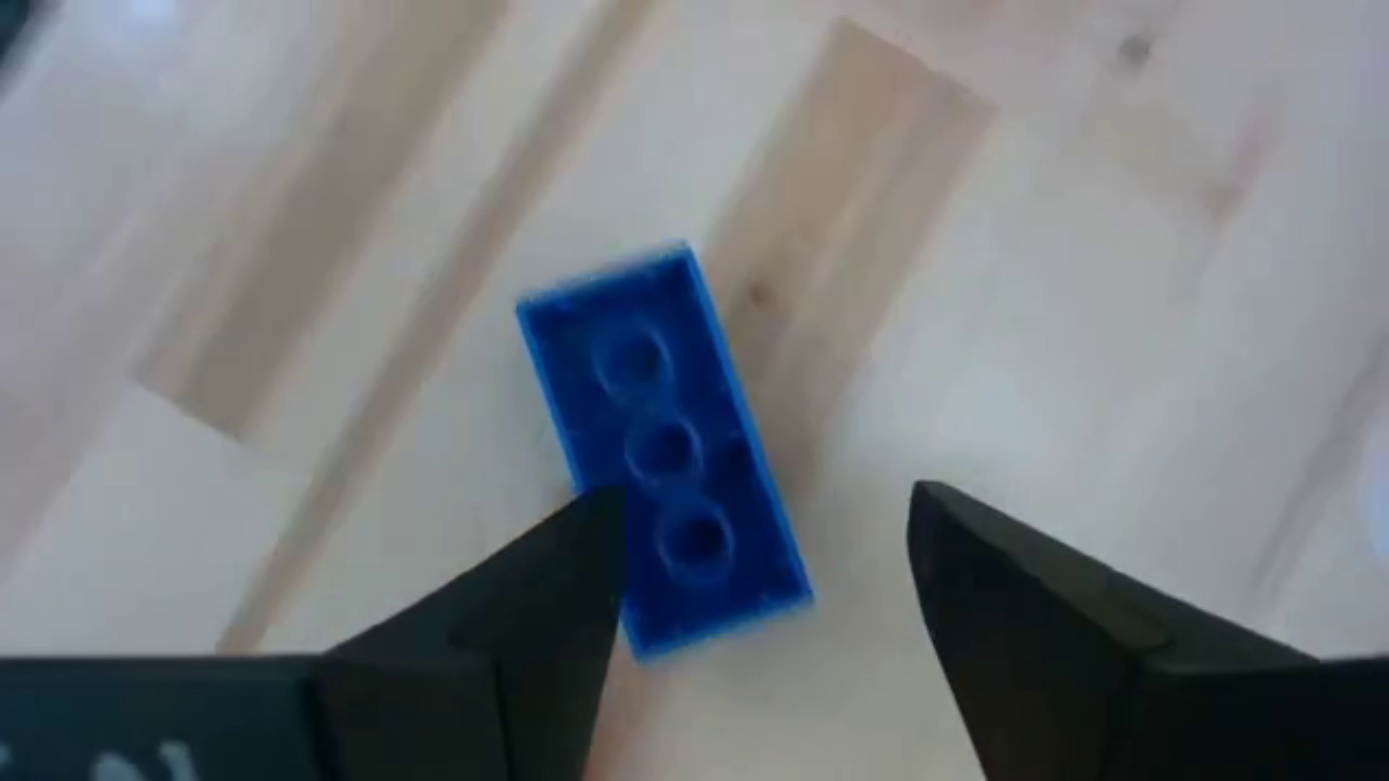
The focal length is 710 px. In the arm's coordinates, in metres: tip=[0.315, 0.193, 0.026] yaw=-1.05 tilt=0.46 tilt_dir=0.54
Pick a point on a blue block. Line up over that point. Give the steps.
Blue block: at (663, 445)
Spot straight below the gripper: (768, 505)
Gap right in the image ≈ -0.018 m
Gap up in the image ≈ 0.010 m
Image right, in the arm's axes = (cos(yaw), sin(yaw)) = (cos(-1.05), sin(-1.05)) = (0.498, -0.867)
Image up, in the arm's axes = (-sin(yaw), cos(yaw)) = (0.867, 0.498)
Move = gap right · image right + gap up · image up = -0.018 · (0.498, -0.867) + 0.010 · (0.867, 0.498) = (0.000, 0.021) m
New position = tip + move = (0.315, 0.193) + (0.000, 0.021) = (0.315, 0.214) m
Length of the move = √(0.000² + 0.021²) = 0.021 m
Already lined up (within 0.02 m)? 0.021 ≥ 0.02, so no
